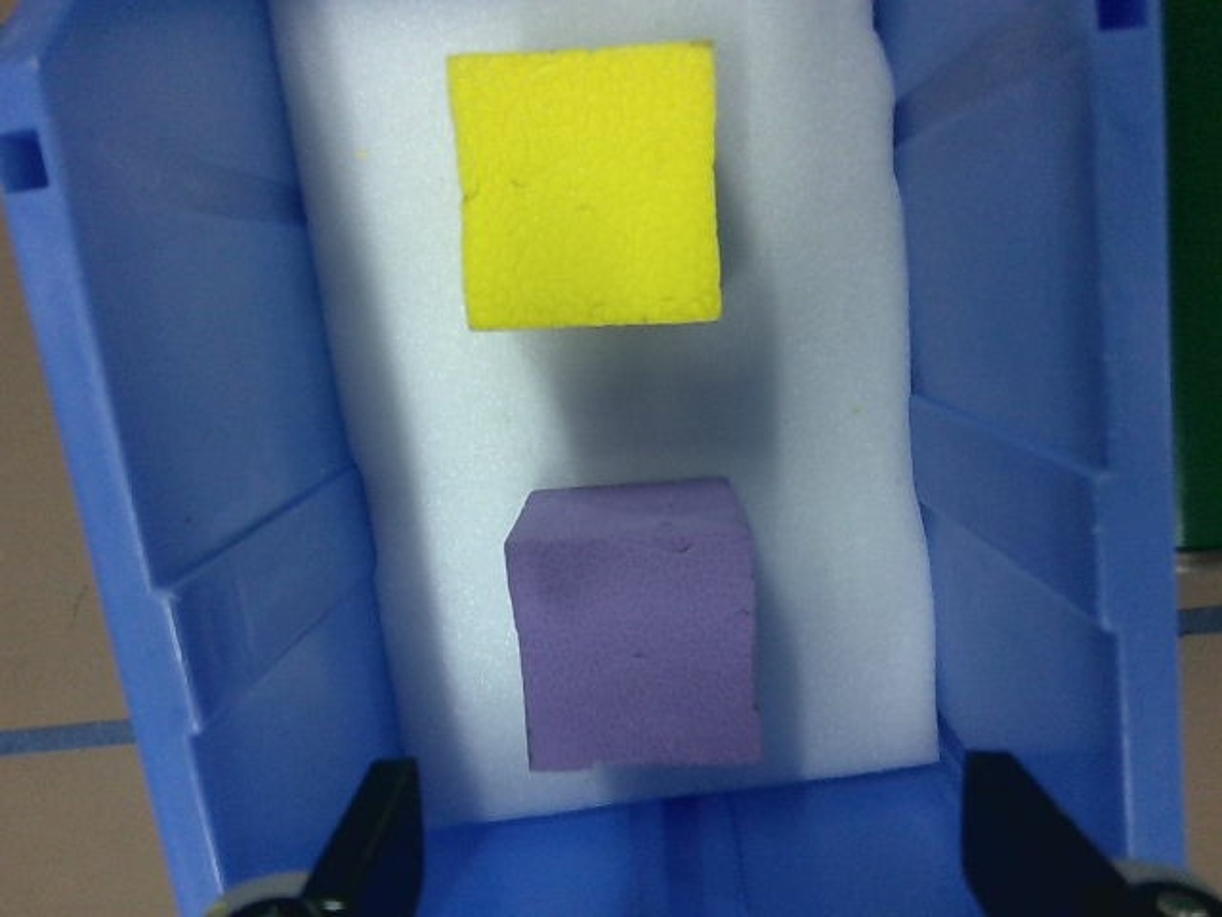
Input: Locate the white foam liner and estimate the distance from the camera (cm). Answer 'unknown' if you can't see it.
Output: column 841, row 575, 27cm
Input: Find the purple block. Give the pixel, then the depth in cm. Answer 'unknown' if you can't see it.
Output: column 638, row 621, 22cm
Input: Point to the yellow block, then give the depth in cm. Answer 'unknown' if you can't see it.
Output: column 587, row 188, 20cm
